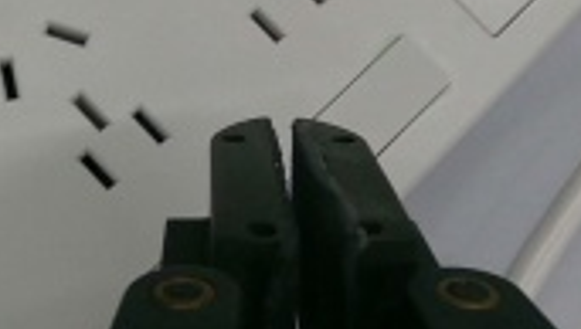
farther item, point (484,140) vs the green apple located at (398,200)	Can't see any green apple.
estimated depth of point (178,32)	0.142m.
Euclidean distance point (49,49) to the blank rectangular panel located at (382,89)	0.065m.
foreground pick, point (263,154) vs point (124,49)	Point (263,154).
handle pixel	Handle not found.
